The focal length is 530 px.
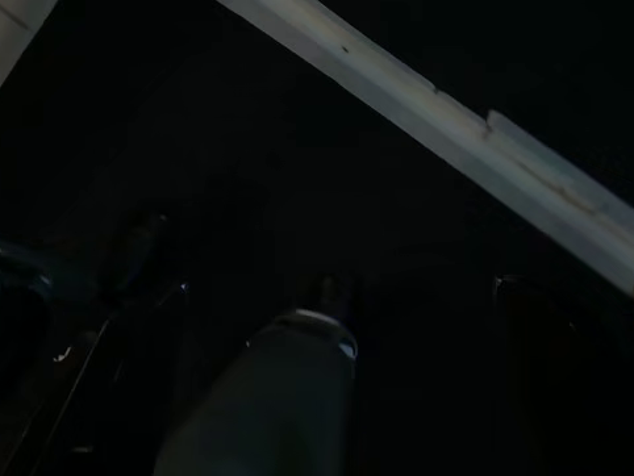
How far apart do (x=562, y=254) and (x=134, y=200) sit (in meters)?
0.53

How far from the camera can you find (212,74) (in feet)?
2.12

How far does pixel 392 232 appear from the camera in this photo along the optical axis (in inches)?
25.65

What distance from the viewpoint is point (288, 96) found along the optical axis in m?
0.64

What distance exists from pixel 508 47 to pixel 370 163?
21.2 cm

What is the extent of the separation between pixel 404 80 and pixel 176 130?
0.29m

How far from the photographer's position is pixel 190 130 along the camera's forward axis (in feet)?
2.13

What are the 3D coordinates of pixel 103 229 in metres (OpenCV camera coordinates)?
(-0.270, -0.011, 0.661)

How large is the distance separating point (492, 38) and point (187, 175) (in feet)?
1.32

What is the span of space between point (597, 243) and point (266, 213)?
0.39m

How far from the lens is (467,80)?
0.63 metres

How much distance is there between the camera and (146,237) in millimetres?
653

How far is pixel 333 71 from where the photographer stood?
636 millimetres

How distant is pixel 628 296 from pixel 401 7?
434mm

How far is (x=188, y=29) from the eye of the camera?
64.3 centimetres

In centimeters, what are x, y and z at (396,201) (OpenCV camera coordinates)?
(9.6, -4.5, 64.8)

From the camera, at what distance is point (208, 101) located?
0.65 m

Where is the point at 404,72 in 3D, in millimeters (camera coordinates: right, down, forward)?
(105, -199, 632)
